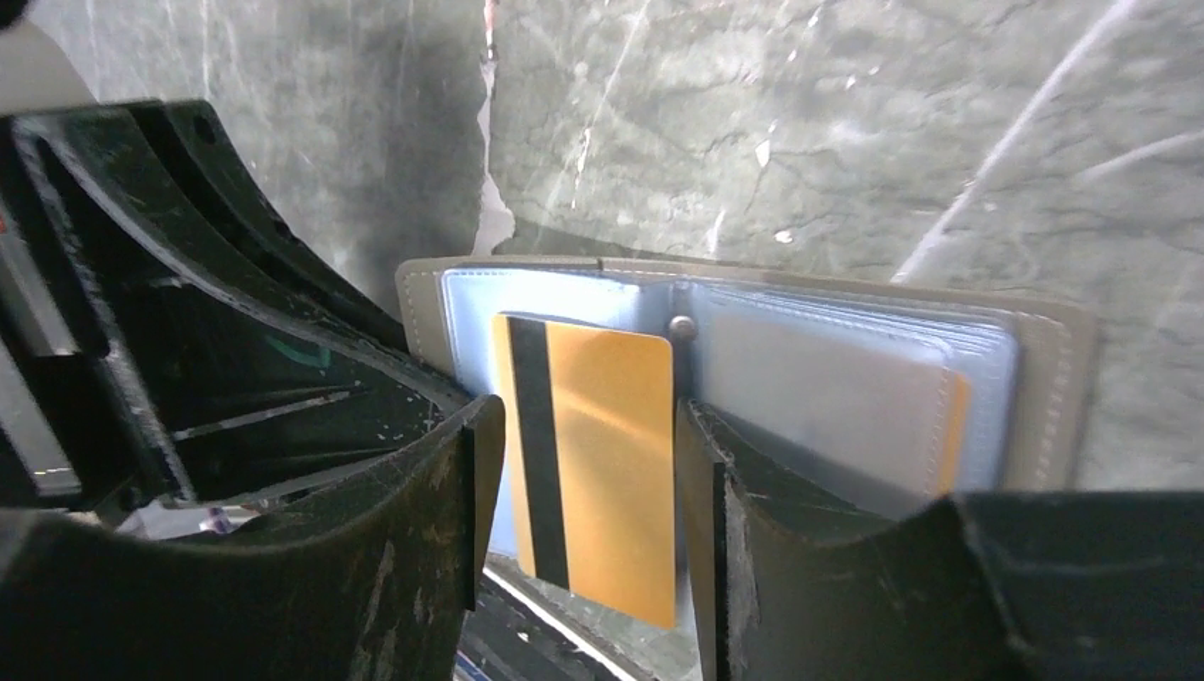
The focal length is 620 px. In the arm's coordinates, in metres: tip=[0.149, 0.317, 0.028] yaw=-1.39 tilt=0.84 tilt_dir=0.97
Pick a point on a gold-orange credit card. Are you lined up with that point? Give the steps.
Gold-orange credit card: at (587, 375)
Going straight down, the gripper lands at: (609, 404)
Offset right in the picture ≈ -0.007 m
Offset up in the picture ≈ 0.006 m
Picture right, in the arm's axes = (cos(yaw), sin(yaw)) = (cos(-1.39), sin(-1.39)) = (0.180, -0.984)
Picture up, in the arm's axes = (-sin(yaw), cos(yaw)) = (0.984, 0.180)
Move = offset right × picture right + offset up × picture up = -0.007 × (0.180, -0.984) + 0.006 × (0.984, 0.180) = (0.005, 0.008) m
Target = tip + move = (0.149, 0.317) + (0.005, 0.008) = (0.154, 0.325) m
Distance to move = √(0.005² + 0.008²) = 0.009 m
Lined up (within 0.02 m)? 0.009 < 0.02, so yes
